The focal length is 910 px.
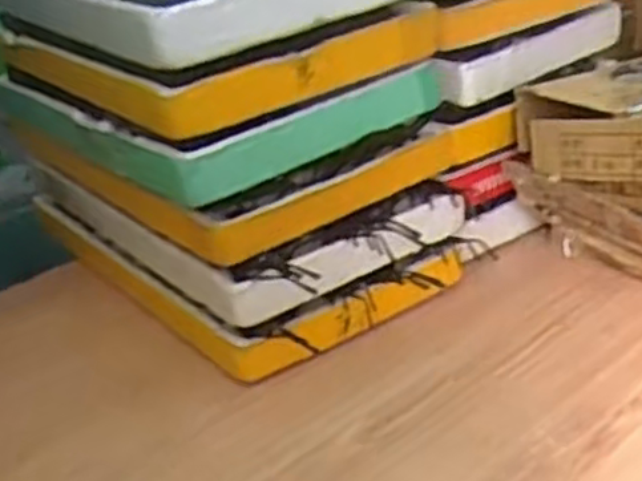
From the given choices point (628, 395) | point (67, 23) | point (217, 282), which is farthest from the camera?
point (67, 23)

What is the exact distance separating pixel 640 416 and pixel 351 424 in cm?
30.8

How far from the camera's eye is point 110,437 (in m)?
1.040

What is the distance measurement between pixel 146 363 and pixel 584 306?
0.570 meters

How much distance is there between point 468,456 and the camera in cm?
94.9

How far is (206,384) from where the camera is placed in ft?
3.642

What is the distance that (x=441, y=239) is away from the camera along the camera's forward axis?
120.1cm

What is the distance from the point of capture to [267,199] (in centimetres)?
113.1

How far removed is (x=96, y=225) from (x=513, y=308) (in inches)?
25.61

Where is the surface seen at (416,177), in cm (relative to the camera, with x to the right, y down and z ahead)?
(12.6, -8.3, 120.0)

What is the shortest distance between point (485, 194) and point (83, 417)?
0.601 metres

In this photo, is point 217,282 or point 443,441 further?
point 217,282

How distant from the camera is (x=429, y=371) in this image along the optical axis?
43.55 inches

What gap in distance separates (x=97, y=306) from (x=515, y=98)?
2.137ft

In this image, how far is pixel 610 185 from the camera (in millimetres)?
1181

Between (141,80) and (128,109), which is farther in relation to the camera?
(128,109)

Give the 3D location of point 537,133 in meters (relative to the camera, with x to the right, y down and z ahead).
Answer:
(0.291, -0.144, 1.229)

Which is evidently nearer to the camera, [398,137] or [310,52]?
[310,52]

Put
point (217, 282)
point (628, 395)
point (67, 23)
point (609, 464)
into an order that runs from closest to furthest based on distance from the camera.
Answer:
point (609, 464) → point (628, 395) → point (217, 282) → point (67, 23)

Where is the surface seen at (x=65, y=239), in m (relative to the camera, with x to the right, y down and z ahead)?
(-0.435, -0.001, 1.555)

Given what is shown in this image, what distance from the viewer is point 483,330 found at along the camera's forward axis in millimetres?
1169

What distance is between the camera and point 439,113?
1193 millimetres

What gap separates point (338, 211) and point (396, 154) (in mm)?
113
